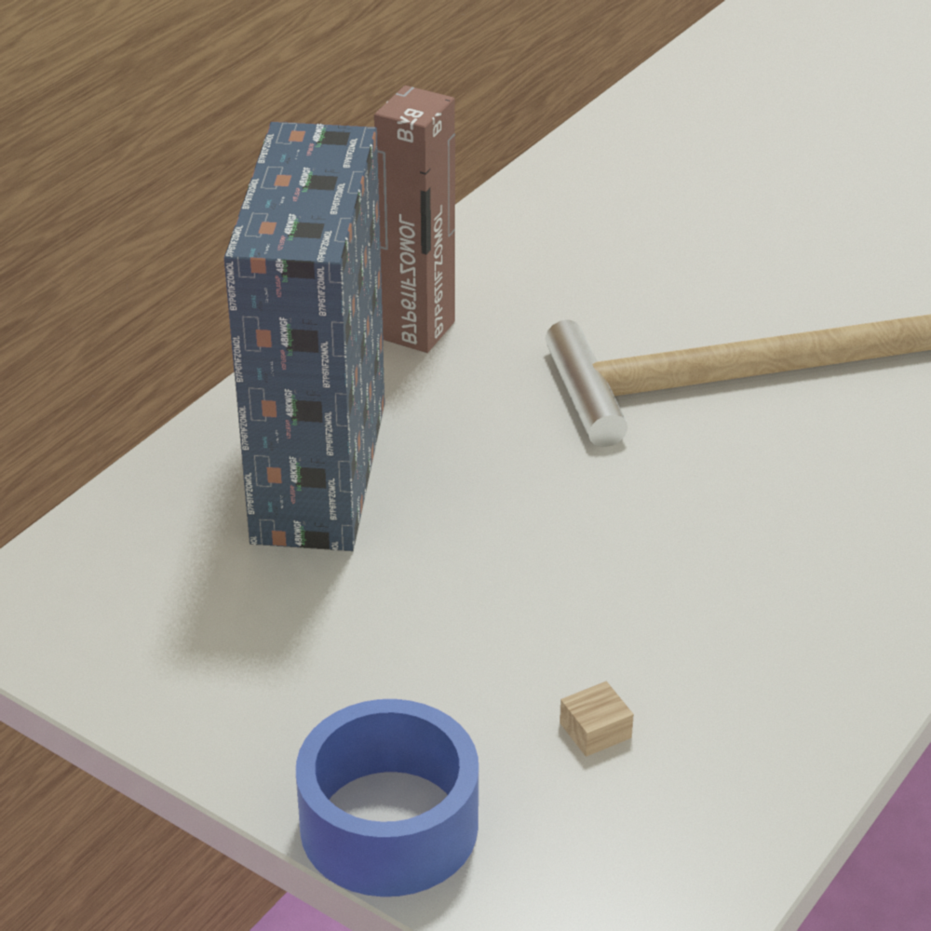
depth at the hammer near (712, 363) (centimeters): 137
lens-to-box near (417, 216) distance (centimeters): 134
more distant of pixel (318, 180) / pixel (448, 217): pixel (448, 217)
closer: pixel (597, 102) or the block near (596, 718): block near (596, 718)
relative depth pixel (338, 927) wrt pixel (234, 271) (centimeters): 107
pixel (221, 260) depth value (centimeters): 168
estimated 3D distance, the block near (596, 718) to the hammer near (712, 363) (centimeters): 34
